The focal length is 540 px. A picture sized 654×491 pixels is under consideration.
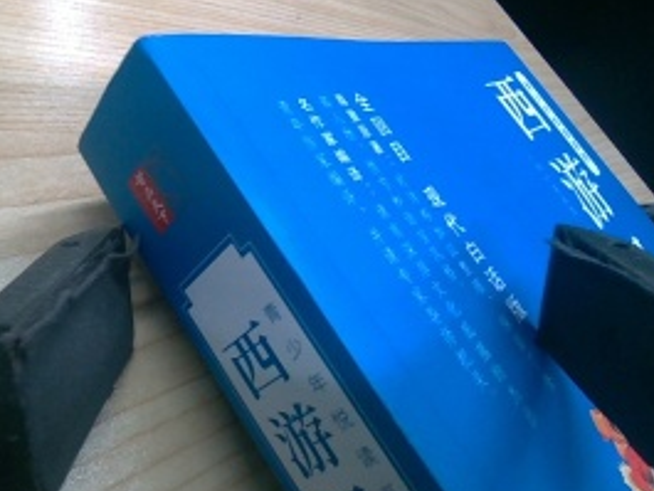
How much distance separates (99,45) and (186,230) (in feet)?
0.28

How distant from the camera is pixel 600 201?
6.96 inches

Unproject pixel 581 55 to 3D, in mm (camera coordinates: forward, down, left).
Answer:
(660, -229, -304)

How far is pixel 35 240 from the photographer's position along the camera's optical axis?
0.326 ft

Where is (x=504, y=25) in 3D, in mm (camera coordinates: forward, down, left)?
(445, -181, -145)

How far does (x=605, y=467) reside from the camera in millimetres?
88

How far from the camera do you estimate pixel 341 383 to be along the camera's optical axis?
0.244 ft

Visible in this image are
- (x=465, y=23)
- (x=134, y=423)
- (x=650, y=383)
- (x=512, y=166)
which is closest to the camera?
(x=650, y=383)

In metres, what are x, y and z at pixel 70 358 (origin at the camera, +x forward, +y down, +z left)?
(0.066, 0.014, 0.033)

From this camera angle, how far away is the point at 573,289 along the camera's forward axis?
0.283ft

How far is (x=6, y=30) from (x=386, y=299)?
0.11 m

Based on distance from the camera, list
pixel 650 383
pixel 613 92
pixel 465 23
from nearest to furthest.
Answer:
pixel 650 383
pixel 465 23
pixel 613 92

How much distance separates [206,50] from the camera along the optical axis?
8.7 cm

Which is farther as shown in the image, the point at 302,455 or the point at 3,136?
the point at 3,136

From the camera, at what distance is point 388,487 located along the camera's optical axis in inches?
2.92

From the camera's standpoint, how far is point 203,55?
0.09 meters

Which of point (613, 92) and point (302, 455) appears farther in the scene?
point (613, 92)

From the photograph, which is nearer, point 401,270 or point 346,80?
point 401,270

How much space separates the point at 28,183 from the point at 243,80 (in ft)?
0.17

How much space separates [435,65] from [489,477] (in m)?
0.11

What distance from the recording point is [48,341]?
60mm

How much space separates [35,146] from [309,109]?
61 mm

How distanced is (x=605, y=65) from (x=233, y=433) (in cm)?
67.6
